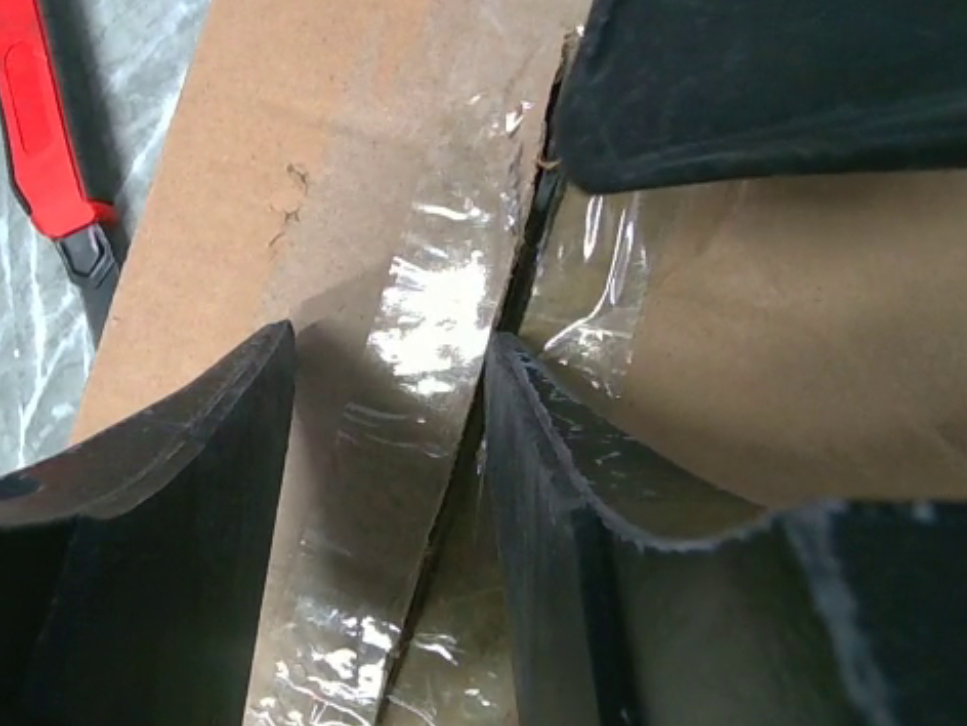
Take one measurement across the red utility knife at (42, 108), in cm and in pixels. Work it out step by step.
Actual span ~ 3.1 cm
Edge pixels: (2, 121), (88, 94)
Span in pixels = sqrt((88 - 2)**2 + (121 - 94)**2) = 90 px
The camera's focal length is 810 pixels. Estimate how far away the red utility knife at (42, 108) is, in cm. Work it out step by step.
Depth = focal length * actual span / span in pixels = 810 * 3.1 / 90 = 27.9 cm
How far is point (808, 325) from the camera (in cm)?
13.0
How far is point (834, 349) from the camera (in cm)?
12.9
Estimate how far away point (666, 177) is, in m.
0.102
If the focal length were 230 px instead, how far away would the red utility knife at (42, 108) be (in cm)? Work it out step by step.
Depth = focal length * actual span / span in pixels = 230 * 3.1 / 90 = 7.9 cm
